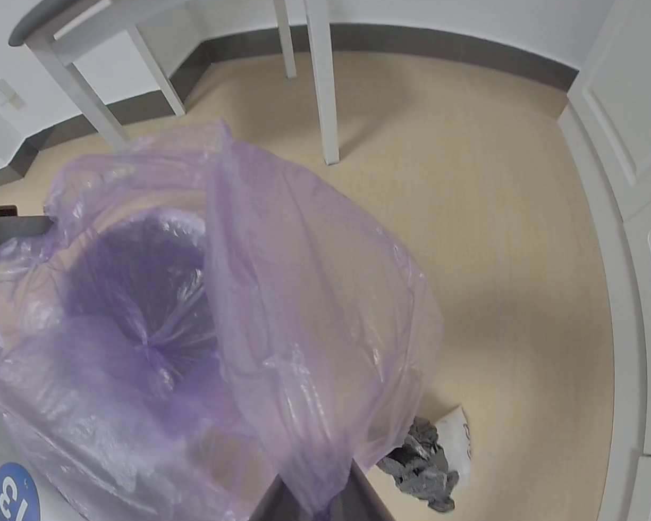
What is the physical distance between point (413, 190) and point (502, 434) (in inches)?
17.49

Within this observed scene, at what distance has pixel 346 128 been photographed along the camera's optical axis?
1.958 feet

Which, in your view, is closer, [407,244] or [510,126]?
[407,244]

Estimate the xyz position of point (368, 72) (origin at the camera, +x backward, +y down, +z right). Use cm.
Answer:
(-69.7, -52.1, 11.9)

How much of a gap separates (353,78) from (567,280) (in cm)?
68.9

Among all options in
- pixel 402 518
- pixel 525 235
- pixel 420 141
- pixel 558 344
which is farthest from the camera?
pixel 420 141

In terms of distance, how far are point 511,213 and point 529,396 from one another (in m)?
0.331

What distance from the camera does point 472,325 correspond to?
39.6cm

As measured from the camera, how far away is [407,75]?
0.684 metres

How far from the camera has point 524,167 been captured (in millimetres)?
526

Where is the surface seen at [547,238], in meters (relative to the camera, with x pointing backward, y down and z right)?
(-0.452, -0.058, 0.426)

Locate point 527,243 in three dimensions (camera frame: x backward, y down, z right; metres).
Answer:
(-0.449, -0.043, 0.374)

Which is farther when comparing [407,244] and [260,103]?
[260,103]

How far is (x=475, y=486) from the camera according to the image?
0.947ft

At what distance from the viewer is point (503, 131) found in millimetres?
577

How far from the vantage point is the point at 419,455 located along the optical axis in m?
0.209

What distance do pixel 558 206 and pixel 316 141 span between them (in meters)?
0.532

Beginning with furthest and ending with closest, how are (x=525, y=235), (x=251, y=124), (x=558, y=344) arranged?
(x=251, y=124), (x=525, y=235), (x=558, y=344)

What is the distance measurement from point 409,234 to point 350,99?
0.403m

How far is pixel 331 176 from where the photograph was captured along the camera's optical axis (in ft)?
1.768

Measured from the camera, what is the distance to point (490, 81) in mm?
672

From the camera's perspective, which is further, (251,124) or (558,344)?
(251,124)

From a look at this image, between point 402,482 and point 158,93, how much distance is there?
970mm
